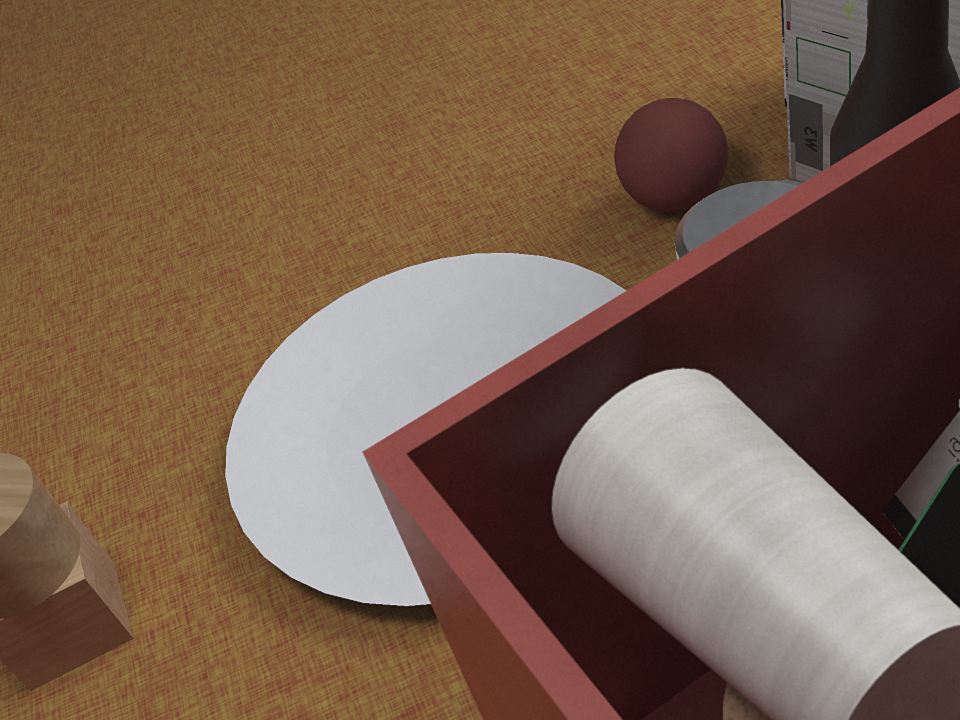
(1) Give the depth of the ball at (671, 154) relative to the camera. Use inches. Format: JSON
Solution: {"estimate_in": 26.0}
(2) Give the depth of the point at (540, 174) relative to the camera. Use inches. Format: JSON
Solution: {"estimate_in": 30.2}
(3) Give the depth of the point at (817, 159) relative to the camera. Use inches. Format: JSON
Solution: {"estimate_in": 26.7}
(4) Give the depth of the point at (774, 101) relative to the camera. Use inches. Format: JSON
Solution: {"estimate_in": 30.2}
